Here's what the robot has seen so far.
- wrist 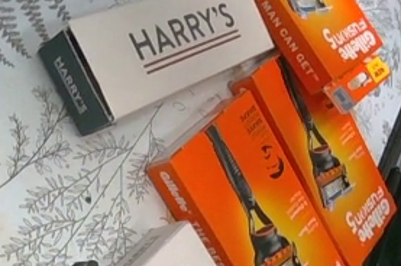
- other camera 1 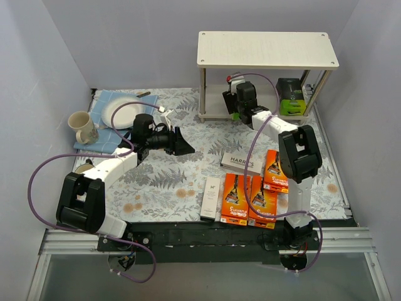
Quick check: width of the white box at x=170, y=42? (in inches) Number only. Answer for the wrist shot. 2
